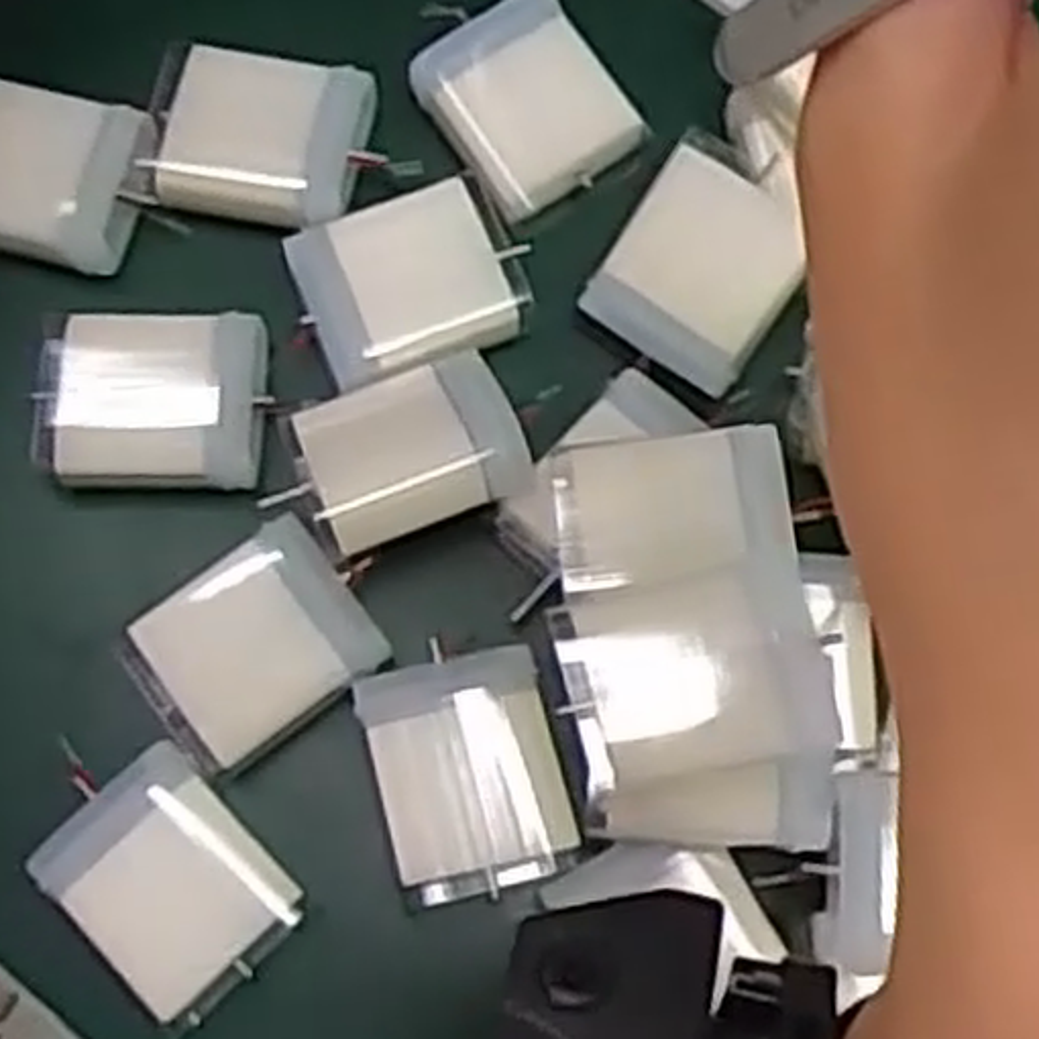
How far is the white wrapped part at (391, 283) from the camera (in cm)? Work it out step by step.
Endpoints: (309, 323), (527, 245)
Real size ≈ 5.6 cm
Apparent size = sqrt((527 - 309)^2 + (323 - 245)^2) = 232 px
Focal length ≈ 1570 px
Distance = focal length * real size / apparent size = 1570 * 5.6 / 232 = 37.9 cm
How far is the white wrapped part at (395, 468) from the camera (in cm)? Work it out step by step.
Endpoints: (260, 507), (513, 410)
Real size ≈ 6.3 cm
Apparent size = sqrt((513 - 260)^2 + (507 - 410)^2) = 271 px
Distance = focal length * real size / apparent size = 1570 * 6.3 / 271 = 36.5 cm
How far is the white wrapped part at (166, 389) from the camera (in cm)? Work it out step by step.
Endpoints: (39, 400), (267, 400)
Real size ≈ 5.5 cm
Apparent size = 267 - 39 = 228 px
Distance = focal length * real size / apparent size = 1570 * 5.5 / 228 = 37.9 cm
